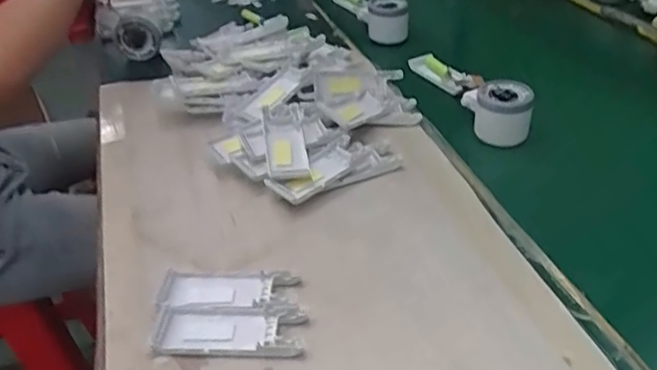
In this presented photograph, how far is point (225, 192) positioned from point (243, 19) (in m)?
0.445

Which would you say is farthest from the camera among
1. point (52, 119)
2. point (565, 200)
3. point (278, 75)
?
point (52, 119)

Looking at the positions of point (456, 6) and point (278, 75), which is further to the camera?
point (456, 6)

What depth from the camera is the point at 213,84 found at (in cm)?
68.2

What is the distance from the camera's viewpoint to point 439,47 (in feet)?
4.160

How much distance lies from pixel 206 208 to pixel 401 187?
0.182 m

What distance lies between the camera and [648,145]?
788mm

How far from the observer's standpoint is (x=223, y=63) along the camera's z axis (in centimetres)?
70.3

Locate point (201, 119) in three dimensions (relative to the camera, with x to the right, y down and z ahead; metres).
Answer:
(-0.142, -0.074, 0.675)

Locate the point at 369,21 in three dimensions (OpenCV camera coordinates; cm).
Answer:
(6.0, -23.8, 86.8)

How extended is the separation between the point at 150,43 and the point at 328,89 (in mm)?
303

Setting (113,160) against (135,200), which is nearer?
(135,200)

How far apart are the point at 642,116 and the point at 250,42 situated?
1.754 feet

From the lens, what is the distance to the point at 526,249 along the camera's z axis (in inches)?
18.90

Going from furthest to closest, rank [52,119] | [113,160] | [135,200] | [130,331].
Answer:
[52,119], [113,160], [135,200], [130,331]

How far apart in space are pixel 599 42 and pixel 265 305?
0.720 meters

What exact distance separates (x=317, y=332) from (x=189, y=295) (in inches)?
4.09

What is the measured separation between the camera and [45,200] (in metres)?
0.891

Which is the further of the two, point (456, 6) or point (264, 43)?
point (456, 6)

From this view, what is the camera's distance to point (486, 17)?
3.932 feet

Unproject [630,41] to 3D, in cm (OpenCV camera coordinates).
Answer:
(44.4, -21.2, 85.6)

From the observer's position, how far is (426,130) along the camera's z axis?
64.3 cm

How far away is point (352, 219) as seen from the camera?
534mm
